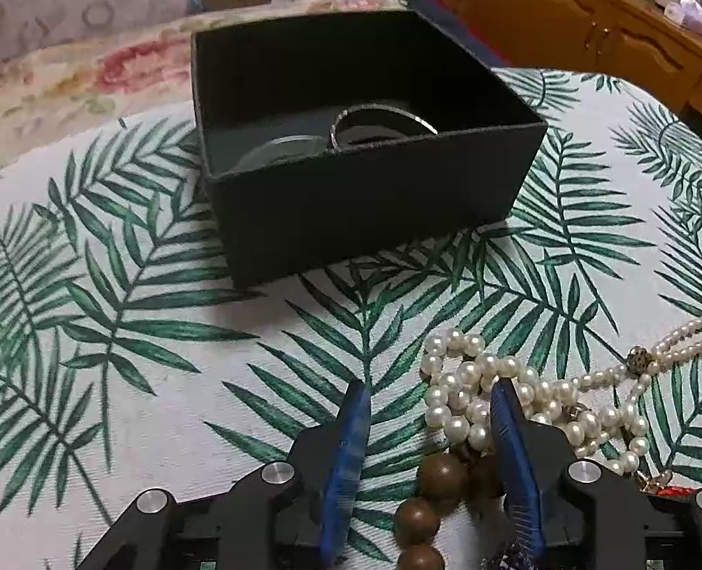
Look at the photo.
- Let me check the distance from the cloth at (84, 298) to the surface at (573, 277).
- 8.5 inches.
- what is distance between the surface at (448, 53) and the beads at (418, 522)
- 8.2 inches.
- Which is the closer of the two, the cloth at (84, 298) or the beads at (418, 522)?
- The beads.
- Is the surface at (448, 53) nearer the camera than the surface at (378, 503), or is it the reverse?
- The surface at (378, 503).
